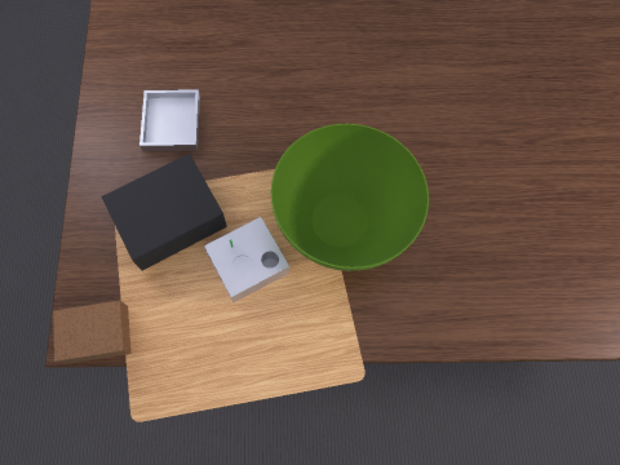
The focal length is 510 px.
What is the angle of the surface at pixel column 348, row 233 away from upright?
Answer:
90 deg
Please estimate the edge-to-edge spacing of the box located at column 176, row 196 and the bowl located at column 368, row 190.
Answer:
9cm
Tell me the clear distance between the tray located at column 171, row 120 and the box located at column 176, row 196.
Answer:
4cm
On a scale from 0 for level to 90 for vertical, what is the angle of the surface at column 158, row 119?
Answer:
0 deg
